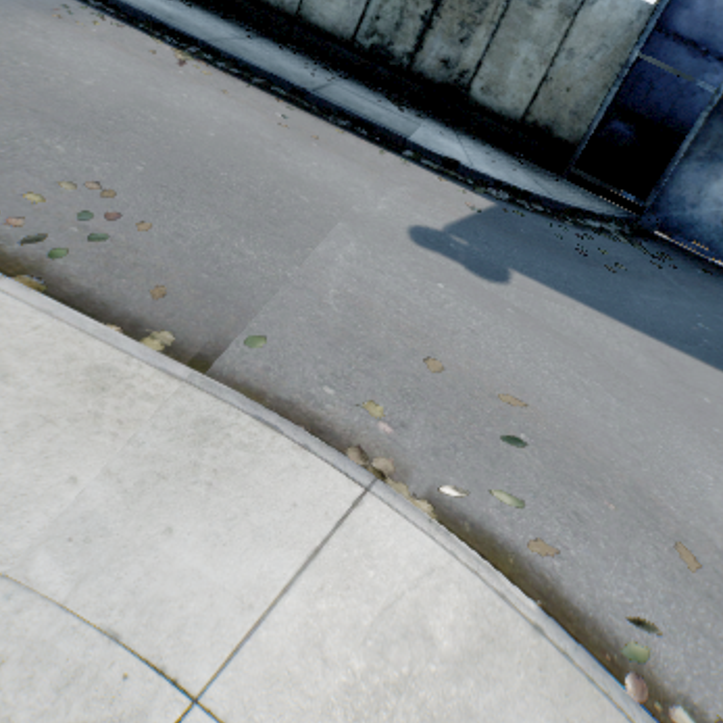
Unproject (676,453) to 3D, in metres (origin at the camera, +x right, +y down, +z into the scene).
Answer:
(2.63, 0.72, 5.67)

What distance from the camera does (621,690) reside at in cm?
319

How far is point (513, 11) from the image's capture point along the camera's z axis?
11491 millimetres

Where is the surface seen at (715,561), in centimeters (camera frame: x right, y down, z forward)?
(238, 129, 465)

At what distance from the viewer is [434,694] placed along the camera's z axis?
2.79 m

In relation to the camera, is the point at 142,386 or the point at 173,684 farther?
the point at 142,386

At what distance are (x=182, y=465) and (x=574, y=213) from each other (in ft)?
31.5

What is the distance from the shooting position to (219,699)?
2.46m

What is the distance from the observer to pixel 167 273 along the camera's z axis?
4741 mm

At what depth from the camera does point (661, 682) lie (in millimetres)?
3611

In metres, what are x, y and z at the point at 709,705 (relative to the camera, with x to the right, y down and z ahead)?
(1.76, 1.69, 3.62)

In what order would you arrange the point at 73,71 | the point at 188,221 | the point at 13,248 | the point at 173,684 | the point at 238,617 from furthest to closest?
the point at 73,71
the point at 188,221
the point at 13,248
the point at 238,617
the point at 173,684

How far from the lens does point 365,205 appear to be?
7.52 metres

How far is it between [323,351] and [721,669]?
117 inches

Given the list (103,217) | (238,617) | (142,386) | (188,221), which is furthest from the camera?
(188,221)

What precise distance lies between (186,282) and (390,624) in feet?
9.16

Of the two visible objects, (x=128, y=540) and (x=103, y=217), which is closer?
(x=128, y=540)

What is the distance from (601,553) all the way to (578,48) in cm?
1044

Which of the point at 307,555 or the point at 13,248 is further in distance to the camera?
the point at 13,248

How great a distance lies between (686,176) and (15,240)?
11.9 meters

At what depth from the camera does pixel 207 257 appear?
5.15 m

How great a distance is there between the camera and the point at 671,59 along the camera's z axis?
36.8ft

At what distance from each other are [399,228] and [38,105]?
151 inches
